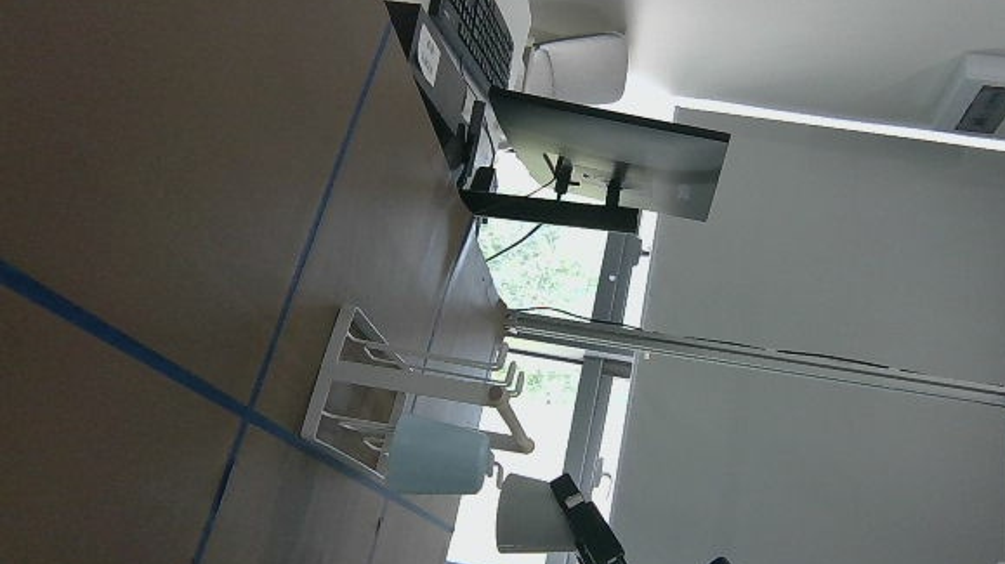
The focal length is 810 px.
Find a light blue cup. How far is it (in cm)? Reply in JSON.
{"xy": [438, 459], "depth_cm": 72.6}
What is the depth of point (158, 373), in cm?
51.5
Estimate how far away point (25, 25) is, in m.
0.375
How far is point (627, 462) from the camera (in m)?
2.518
